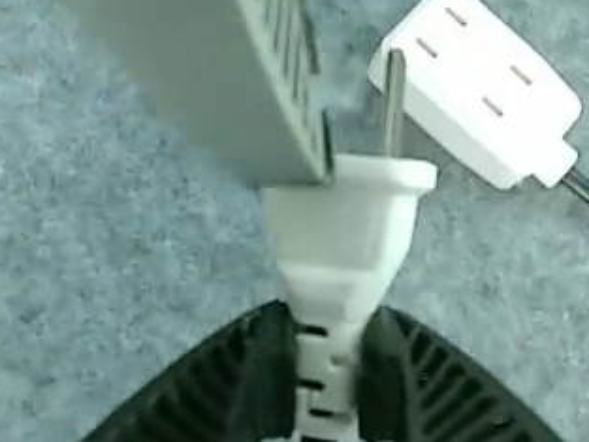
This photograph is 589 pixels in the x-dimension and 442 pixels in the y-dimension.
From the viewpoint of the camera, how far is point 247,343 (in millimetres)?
115

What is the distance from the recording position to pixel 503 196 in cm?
21.4

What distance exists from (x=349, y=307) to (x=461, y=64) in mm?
103

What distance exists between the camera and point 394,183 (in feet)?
0.352

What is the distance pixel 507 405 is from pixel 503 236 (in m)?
0.115

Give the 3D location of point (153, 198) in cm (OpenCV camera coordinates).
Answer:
(-3.3, -0.6, 20.7)

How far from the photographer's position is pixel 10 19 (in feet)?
0.708

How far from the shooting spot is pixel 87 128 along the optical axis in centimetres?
21.0

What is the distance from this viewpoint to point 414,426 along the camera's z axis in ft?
0.330

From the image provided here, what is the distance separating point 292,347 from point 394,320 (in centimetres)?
1.5

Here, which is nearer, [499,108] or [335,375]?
[335,375]

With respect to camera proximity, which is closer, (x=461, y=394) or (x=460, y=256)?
(x=461, y=394)

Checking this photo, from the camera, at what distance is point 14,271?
0.200 meters

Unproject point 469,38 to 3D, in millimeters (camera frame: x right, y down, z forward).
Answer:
(43, -45, 203)

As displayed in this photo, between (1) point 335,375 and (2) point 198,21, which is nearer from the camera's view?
(2) point 198,21

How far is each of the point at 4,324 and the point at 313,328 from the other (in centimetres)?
10.1

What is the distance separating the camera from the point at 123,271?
202 millimetres

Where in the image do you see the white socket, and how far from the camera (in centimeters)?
[484, 91], 20.0 centimeters

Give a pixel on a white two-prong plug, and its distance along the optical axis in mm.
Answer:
(337, 215), 111 mm
